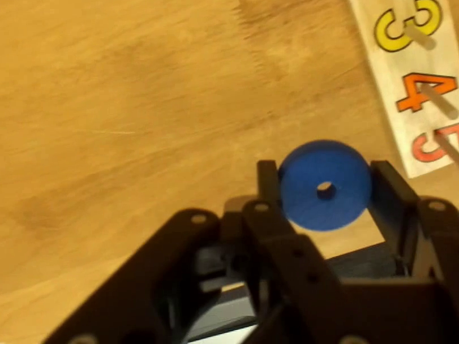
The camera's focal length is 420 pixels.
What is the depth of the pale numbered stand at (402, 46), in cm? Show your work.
True size ≈ 5.4 cm
Edges: (367, 58), (454, 29)
Size in the image = sqrt((454 - 367)^2 + (58 - 29)^2) = 92 px
Distance = focal length * true size / size in the image = 420 * 5.4 / 92 = 24.7 cm
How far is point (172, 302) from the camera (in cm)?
9.4
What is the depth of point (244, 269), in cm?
11.9
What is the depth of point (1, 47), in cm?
25.3
